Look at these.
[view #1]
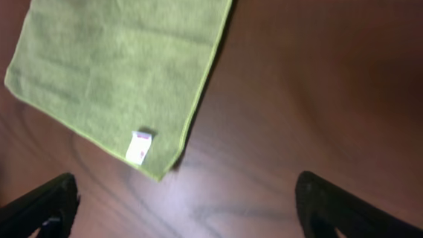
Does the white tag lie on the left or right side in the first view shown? left
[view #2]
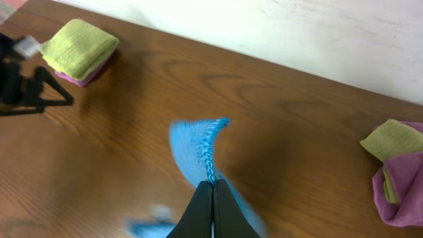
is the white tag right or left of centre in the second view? left
